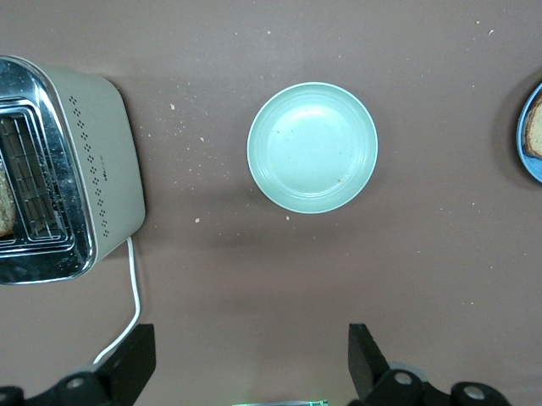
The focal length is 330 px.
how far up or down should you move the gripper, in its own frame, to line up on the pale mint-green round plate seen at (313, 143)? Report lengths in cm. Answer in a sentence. To line the gripper up with the pale mint-green round plate in its own frame, it must move 13.0 centimeters up.
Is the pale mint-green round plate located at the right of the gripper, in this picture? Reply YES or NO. YES
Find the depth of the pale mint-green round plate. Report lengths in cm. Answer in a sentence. Judging by eye, the pale mint-green round plate is 51.4 centimeters from the camera.
